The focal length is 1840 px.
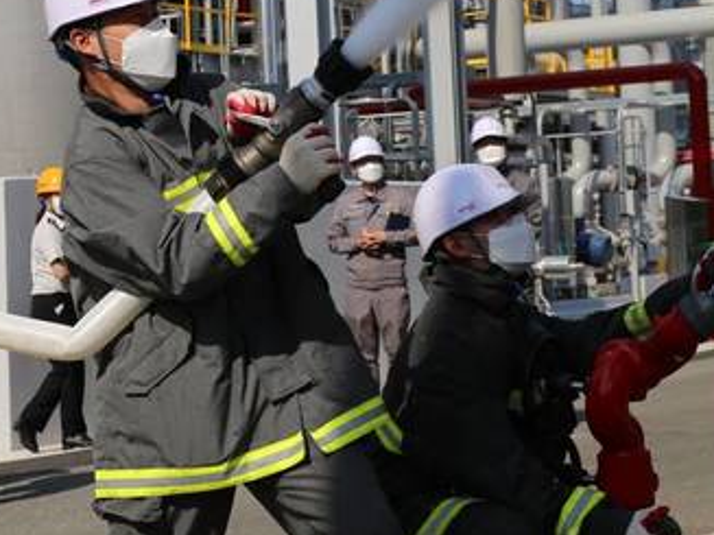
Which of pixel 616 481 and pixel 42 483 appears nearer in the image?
pixel 616 481

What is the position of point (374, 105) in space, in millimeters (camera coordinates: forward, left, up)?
(22343, -213, 1969)

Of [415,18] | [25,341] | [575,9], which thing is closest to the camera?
[415,18]

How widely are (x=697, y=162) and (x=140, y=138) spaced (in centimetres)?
1509

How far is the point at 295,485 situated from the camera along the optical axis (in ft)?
12.7

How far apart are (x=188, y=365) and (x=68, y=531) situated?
15.2 feet

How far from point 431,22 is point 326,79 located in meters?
12.6

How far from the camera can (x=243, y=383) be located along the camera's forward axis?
12.8ft

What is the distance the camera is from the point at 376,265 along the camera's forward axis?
1150 centimetres

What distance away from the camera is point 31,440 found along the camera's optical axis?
35.7 feet

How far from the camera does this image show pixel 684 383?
1459 centimetres

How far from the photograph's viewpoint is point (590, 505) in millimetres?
4343

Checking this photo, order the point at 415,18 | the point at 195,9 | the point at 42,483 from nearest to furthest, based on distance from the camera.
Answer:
the point at 415,18 < the point at 42,483 < the point at 195,9

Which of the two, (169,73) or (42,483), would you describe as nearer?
(169,73)

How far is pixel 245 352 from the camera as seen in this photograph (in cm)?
393

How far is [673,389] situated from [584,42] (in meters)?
12.3

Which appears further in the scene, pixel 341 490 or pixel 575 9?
pixel 575 9

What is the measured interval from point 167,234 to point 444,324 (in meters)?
1.10

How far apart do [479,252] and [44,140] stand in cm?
915

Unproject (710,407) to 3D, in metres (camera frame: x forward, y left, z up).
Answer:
(12.69, -2.40, -0.94)

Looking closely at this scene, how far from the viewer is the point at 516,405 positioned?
493cm

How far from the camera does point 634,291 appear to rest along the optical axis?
2149 centimetres

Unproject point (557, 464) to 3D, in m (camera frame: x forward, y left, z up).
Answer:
(5.05, -0.54, -0.53)
